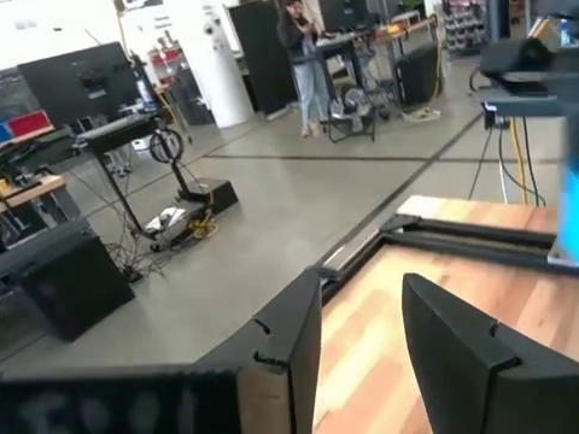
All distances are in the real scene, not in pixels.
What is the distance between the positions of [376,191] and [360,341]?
256.5 centimetres

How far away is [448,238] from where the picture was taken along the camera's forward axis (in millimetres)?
665

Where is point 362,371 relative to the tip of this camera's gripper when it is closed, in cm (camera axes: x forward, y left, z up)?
(38.1, -7.2, -17.8)

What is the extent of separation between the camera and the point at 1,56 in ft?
14.505

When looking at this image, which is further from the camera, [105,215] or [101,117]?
[105,215]

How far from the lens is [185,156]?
5.651 m

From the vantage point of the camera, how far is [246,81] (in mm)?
6071

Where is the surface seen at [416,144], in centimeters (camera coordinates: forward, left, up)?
(358.9, -120.4, 68.9)

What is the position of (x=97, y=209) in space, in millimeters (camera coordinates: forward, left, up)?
(3978, 1851, 75)

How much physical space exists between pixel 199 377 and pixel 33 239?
10.204 ft

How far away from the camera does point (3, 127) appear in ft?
14.363

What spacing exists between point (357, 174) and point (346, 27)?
5.992ft

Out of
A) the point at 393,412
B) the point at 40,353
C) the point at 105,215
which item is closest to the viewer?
the point at 393,412

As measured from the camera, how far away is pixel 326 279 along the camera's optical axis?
655mm

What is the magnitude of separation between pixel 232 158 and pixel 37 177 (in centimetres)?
263.1

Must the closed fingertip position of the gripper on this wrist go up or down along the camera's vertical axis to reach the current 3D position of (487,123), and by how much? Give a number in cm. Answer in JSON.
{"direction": "up", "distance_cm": 26.3}

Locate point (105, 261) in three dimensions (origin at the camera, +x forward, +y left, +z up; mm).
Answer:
(2605, 1162, -282)

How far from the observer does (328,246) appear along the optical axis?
8.217 ft

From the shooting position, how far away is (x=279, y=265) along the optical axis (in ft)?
8.195

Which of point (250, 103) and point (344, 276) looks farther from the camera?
point (250, 103)

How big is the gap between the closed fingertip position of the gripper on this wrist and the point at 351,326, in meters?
0.486

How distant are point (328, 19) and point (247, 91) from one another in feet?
7.445

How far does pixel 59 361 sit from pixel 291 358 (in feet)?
9.080

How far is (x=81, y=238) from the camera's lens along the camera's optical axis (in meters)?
2.555

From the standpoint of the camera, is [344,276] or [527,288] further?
[344,276]

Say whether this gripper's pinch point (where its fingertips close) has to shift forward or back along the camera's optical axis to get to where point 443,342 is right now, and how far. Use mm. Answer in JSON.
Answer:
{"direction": "back", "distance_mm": 33}

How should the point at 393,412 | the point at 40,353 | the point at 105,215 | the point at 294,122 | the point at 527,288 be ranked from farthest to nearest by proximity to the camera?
the point at 294,122 > the point at 105,215 > the point at 40,353 > the point at 527,288 > the point at 393,412
